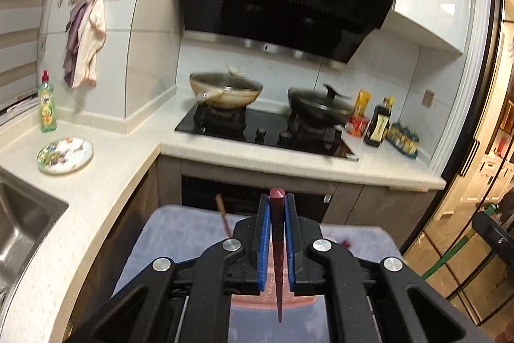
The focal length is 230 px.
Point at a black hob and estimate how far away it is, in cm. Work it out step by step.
Position in the image: (244, 125)
Edge pixels: (187, 113), (341, 139)
Size in the image = sqrt((341 - 187)^2 + (139 - 113)^2) = 156 px
Real size ≈ 70.8 cm
Depth = focal length * real size / size in the image = 230 * 70.8 / 156 = 104.4 cm
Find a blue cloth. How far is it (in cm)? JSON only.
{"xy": [175, 232], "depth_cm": 47.5}
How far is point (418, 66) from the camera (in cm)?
124.3
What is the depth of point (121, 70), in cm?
59.4
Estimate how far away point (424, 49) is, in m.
1.19
